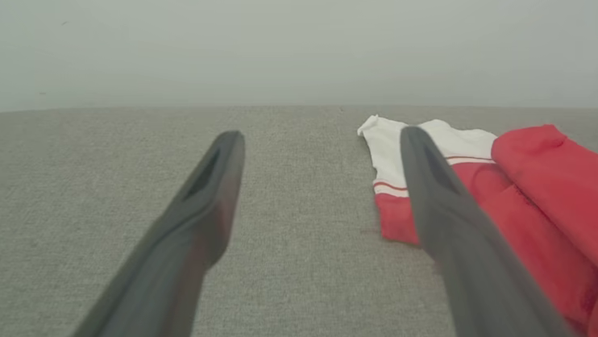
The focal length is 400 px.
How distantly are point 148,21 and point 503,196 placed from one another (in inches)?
20.05

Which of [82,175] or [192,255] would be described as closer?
[192,255]

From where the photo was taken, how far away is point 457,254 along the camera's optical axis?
73 mm

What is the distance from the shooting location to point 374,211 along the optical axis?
0.31 m

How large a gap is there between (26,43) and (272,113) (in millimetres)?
396

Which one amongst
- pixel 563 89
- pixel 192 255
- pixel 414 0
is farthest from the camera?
pixel 563 89

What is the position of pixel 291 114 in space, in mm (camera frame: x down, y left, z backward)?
(-61, 9, -444)

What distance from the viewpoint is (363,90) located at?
626mm

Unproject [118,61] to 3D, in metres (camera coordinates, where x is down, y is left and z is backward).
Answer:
(-0.157, 0.265, -0.592)

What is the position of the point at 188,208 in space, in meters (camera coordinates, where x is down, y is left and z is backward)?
(0.008, 0.021, -0.082)

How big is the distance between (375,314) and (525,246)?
0.324 feet

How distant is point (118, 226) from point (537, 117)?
0.44m

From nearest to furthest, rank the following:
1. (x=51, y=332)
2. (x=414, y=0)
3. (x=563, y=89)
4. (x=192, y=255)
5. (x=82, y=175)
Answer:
(x=192, y=255), (x=51, y=332), (x=82, y=175), (x=414, y=0), (x=563, y=89)

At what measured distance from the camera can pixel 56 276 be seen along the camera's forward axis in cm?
27.2

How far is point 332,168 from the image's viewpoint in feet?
1.15

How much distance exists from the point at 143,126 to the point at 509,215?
1.160ft

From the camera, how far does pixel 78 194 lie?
334mm

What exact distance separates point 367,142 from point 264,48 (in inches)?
10.86

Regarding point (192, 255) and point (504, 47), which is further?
point (504, 47)

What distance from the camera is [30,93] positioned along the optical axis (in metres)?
0.62

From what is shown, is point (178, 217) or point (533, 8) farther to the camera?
point (533, 8)

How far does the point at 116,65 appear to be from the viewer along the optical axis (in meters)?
0.60

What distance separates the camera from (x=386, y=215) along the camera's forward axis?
28.1 cm
